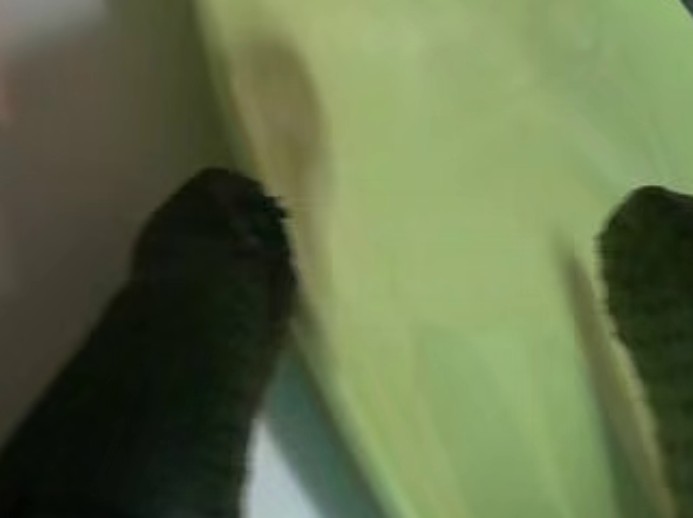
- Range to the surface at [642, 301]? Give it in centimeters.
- Around 9.5cm.
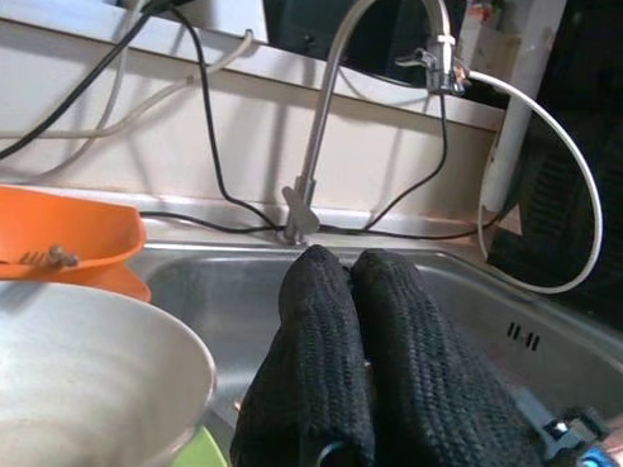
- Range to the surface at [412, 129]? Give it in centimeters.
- Around 81.0cm.
